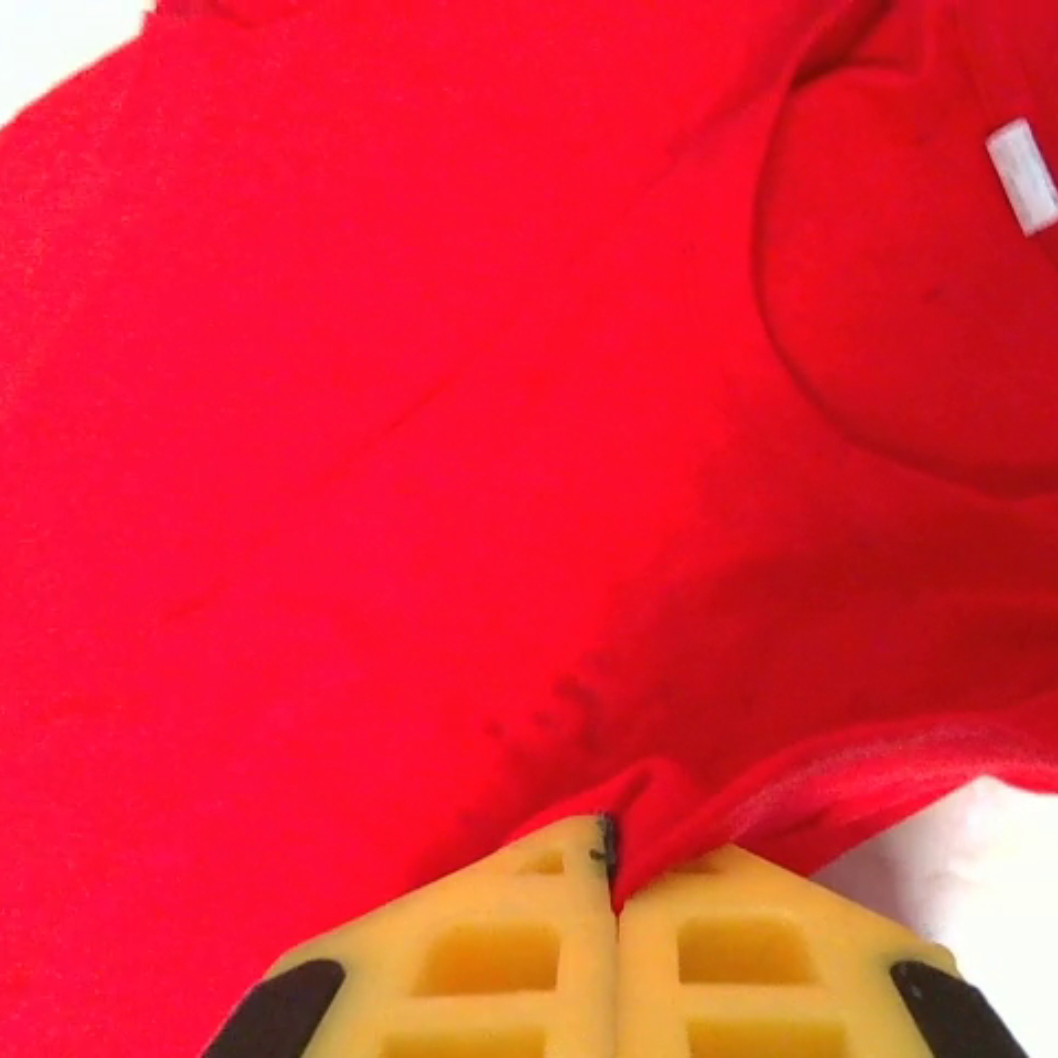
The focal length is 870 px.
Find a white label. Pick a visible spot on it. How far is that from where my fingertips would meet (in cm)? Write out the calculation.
Where the fingertips would meet: at (621, 866), depth ≈ 9.3 cm
White label: at (1028, 186), depth ≈ 21.8 cm
Forward = object depth − fingertip depth = 21.8 − 9.3 = 12.5 cm
Right of the fingertips ≈ 10.4 cm
Down from the fingertips ≈ -12.4 cm
Distance = √(forward² + right² + down²) = √(12.5² + 10.4² + (-12.4)²) = 20.4 cm
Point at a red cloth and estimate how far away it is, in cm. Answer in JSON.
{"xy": [466, 428], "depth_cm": 26.5}
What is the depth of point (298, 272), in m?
0.288
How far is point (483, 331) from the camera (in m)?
0.266
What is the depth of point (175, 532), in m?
0.295
